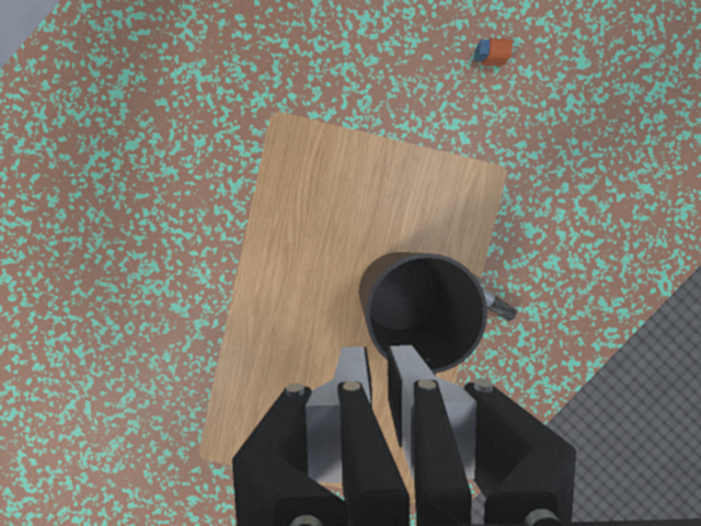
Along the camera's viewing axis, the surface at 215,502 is 0.323 m out.
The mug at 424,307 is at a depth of 0.312 m.
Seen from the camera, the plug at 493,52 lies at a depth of 0.286 m.
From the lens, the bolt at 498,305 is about 0.297 m away.
